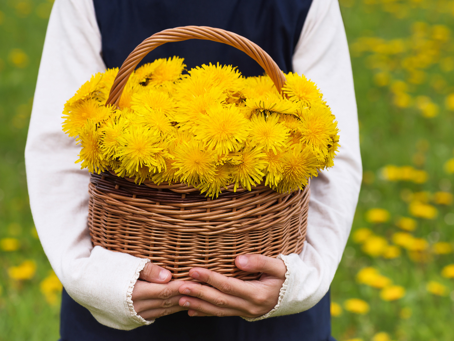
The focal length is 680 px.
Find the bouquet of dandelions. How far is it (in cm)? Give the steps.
Location: (203, 128)
Endpoints: (64, 118), (338, 136)
Apparent size = √((338 − 64)² + (136 − 118)²) = 275 px
Actual size ≈ 28.8 cm
Depth = focal length × actual size / apparent size = 680 × 28.8 / 275 = 71.2 cm
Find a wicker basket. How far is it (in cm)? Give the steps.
Location: (188, 210)
Endpoints: (152, 36), (217, 271)
Apparent size = √((217 − 152)² + (271 − 36)²) = 244 px
Actual size ≈ 26.2 cm
Depth = focal length × actual size / apparent size = 680 × 26.2 / 244 = 73.0 cm
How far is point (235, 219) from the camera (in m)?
0.72
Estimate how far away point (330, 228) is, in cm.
83.6
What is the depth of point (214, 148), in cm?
70.2
